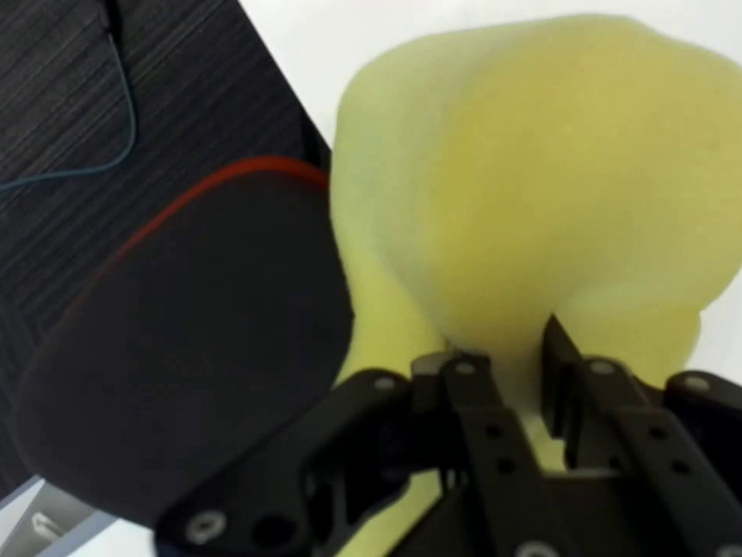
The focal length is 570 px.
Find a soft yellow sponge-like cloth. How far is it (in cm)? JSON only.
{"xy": [555, 175], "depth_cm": 12.5}
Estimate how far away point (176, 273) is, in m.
0.559
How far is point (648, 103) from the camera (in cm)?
12.5
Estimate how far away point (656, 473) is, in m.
0.087
